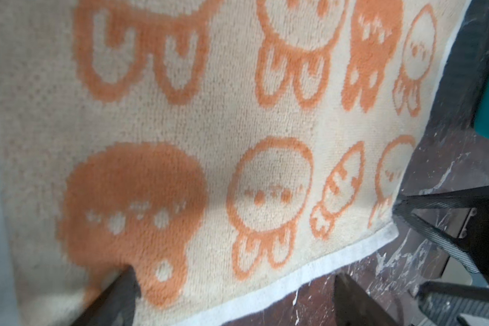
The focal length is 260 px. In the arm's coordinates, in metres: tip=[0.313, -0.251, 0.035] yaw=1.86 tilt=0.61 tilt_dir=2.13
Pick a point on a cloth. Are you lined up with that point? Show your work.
Cloth: pixel (190, 100)
Spot straight below the gripper: (203, 255)
Gap right in the picture ≈ -0.003 m
Gap up in the picture ≈ 0.063 m
Picture right, in the arm's axes = (cos(yaw), sin(yaw)) = (cos(1.86), sin(1.86)) = (-0.285, 0.958)
Picture up, in the arm's axes = (-sin(yaw), cos(yaw)) = (-0.958, -0.285)
Move = gap right × picture right + gap up × picture up = -0.003 × (-0.285, 0.958) + 0.063 × (-0.958, -0.285) = (-0.059, -0.021) m
Goal = tip + move = (0.313, -0.251) + (-0.059, -0.021) = (0.254, -0.272) m
Distance to move = √((-0.059)² + (-0.021)²) = 0.063 m
Lined up (within 0.02 m)? 0.063 ≥ 0.02, so no
